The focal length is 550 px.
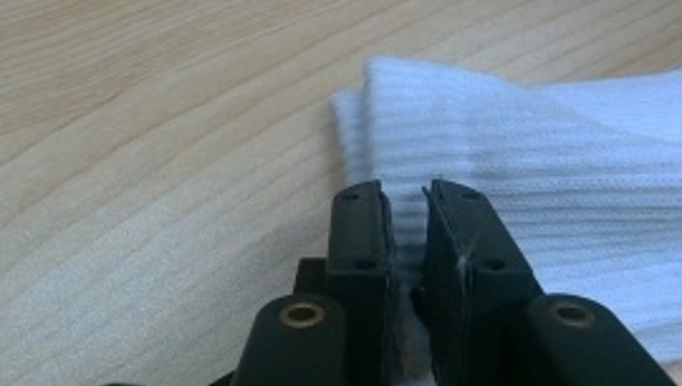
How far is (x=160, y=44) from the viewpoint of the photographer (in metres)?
0.146

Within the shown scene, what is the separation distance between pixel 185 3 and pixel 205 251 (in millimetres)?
73

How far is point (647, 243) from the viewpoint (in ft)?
0.319

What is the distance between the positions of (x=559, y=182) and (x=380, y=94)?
0.036 metres

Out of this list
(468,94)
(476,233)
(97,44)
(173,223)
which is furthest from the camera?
(97,44)

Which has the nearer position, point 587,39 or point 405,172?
point 405,172

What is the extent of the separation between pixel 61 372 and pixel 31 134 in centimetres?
5.8

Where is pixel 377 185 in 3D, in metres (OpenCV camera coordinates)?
(0.006, -0.001, 0.095)

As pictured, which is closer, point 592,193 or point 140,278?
point 592,193

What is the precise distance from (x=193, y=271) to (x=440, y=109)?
0.205ft

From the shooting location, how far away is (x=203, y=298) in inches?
4.57

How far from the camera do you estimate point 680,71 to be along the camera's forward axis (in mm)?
144

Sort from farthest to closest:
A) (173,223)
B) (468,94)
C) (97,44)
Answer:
(97,44), (173,223), (468,94)

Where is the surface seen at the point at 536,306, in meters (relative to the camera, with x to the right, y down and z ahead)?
(0.025, 0.015, 0.069)

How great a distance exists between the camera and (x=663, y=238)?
9.6cm

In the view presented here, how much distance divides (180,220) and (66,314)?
0.030 meters

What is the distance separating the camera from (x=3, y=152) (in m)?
0.130

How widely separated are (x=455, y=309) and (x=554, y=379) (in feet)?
0.064

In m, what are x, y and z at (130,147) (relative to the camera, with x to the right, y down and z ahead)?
(-0.050, -0.011, 0.132)

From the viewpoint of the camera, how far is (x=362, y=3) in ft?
0.506

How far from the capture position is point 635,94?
0.456 feet

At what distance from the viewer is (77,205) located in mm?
125

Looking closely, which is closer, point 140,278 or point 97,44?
point 140,278
